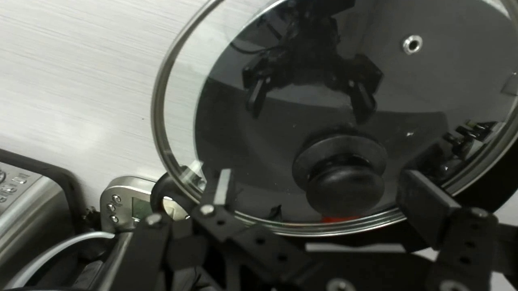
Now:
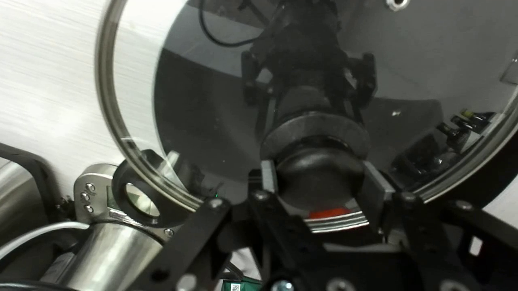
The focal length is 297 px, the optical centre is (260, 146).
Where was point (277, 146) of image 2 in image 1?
[309, 163]
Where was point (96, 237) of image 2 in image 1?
[121, 246]
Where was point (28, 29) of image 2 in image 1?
[64, 55]
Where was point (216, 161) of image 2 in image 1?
[247, 176]
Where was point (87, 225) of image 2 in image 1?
[113, 234]
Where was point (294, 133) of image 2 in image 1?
[324, 155]
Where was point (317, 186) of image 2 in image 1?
[345, 201]
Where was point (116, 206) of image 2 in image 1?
[140, 216]
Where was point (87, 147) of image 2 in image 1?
[113, 161]
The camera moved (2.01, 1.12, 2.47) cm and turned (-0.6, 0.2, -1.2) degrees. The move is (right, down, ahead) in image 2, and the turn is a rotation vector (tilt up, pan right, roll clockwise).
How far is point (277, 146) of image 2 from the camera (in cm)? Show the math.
In image 1: (309, 163)
Lens distortion: small
With the camera's turn undone = (309, 163) rotated by (0.6, -0.2, 1.2) degrees = (308, 161)
Disparity in x = 308 - 277 = 31 px
Pixels from centre = 308 - 260 = 48 px
Depth = (focal length * move right - pixels from centre * move ahead) / disparity = (297 * 2.01 - 48 * 2.47) / 31 = (596.97 - 118.56) / 31 = 478.41 / 31 = 15.4 cm
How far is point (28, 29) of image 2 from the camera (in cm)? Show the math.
In image 1: (64, 55)
Lens distortion: small
With the camera's turn undone = (64, 55) rotated by (0.6, -0.2, 1.2) degrees = (64, 47)
Disparity in x = 64 - 28 = 36 px
Pixels from centre = 64 - 260 = -196 px
Depth = (focal length * move right - pixels from centre * move ahead) / disparity = (297 * 2.01 - (-196) * 2.47) / 36 = (596.97 - (-484.12)) / 36 = 1081.09 / 36 = 30.0 cm
